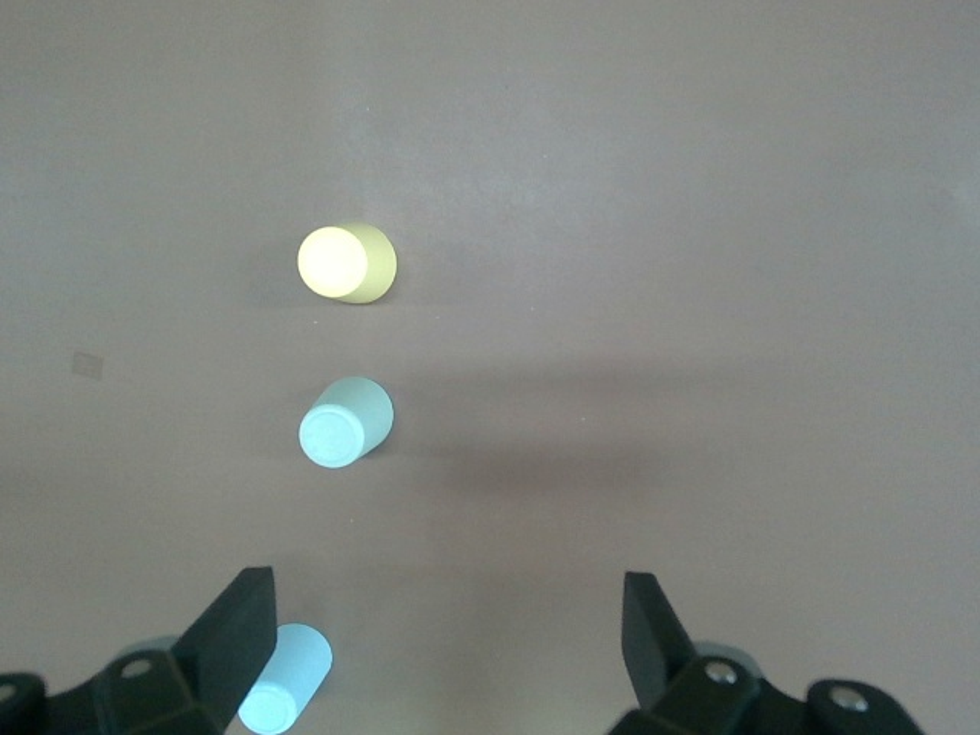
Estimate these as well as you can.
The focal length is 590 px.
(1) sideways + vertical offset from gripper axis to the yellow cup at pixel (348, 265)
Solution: Left 10.4 centimetres, up 10.7 centimetres.
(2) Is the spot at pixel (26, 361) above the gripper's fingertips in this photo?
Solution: Yes.
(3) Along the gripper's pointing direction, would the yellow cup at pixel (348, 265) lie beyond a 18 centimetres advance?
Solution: Yes.
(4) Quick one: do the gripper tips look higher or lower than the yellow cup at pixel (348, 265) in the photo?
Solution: Lower.
